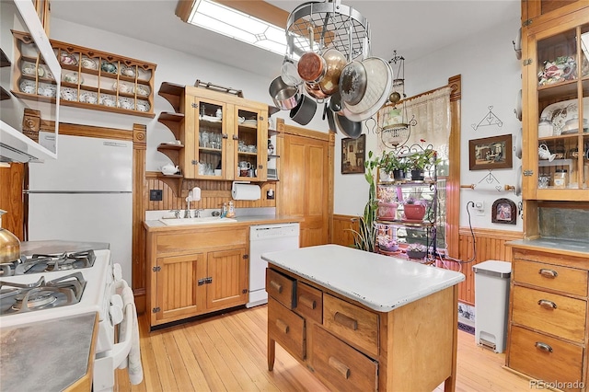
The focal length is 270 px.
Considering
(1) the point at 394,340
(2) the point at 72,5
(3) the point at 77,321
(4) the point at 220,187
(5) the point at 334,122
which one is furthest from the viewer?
(4) the point at 220,187

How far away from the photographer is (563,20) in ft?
6.02

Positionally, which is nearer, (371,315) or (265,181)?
(371,315)

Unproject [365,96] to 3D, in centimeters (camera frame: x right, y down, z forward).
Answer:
(33, -47, 129)

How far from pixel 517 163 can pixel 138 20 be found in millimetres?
3668

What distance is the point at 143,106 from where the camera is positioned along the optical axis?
9.21 feet

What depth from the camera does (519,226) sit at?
2.44 m

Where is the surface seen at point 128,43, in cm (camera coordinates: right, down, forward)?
(-171, -156, 282)

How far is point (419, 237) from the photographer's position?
3.10 m

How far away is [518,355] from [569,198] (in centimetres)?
113

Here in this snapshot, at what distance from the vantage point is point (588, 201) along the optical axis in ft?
6.35

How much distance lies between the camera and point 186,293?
8.46 feet

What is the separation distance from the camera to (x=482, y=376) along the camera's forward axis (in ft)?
6.22

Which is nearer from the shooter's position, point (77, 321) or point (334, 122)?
point (77, 321)

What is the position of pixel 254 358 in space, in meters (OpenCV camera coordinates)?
(-0.31, 1.24, 2.10)

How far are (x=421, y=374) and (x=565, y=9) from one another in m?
2.45

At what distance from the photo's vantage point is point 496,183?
2.57 meters

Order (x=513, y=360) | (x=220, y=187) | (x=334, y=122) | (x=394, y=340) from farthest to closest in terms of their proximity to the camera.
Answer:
(x=220, y=187) → (x=513, y=360) → (x=334, y=122) → (x=394, y=340)

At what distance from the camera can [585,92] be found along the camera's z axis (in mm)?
1861

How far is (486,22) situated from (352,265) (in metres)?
2.63

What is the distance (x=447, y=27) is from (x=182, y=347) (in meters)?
3.69

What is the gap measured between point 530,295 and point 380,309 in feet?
5.12

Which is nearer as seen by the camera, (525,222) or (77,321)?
(77,321)
